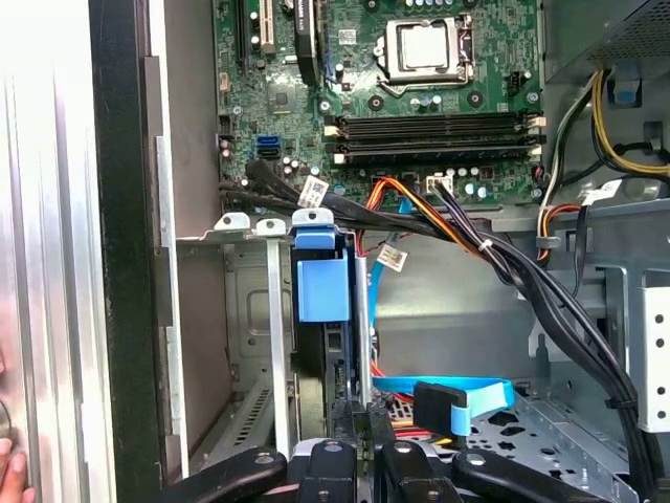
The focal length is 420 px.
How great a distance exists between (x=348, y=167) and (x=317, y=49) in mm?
85

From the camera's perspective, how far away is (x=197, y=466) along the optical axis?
0.201 m

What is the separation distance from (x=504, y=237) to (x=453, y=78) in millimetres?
127

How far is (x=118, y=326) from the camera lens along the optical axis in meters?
0.160

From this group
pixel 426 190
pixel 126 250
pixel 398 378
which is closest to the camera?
pixel 126 250

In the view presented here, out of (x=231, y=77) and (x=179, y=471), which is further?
(x=231, y=77)

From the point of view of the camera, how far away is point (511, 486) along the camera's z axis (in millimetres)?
96

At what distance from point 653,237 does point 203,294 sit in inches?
10.21

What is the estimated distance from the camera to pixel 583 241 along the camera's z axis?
0.820 feet

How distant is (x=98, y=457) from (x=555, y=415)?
0.363 metres

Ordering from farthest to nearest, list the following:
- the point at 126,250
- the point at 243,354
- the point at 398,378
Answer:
the point at 243,354, the point at 398,378, the point at 126,250

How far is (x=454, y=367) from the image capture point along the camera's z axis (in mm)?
334

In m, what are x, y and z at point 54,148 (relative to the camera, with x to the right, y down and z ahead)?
(-0.229, -0.088, 0.335)

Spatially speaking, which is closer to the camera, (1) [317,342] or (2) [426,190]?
(1) [317,342]

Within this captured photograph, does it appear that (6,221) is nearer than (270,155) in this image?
No

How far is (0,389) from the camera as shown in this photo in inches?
13.46

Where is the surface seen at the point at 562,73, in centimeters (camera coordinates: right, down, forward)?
(17.0, -13.6, 30.6)

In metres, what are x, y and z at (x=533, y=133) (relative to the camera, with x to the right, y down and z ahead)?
(0.151, -0.094, 0.314)

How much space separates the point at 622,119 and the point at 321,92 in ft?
0.777

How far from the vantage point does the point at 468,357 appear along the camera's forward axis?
33.4 cm

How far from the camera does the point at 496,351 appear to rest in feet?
1.095

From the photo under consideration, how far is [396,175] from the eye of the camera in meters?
0.307

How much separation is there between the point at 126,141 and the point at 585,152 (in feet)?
1.054
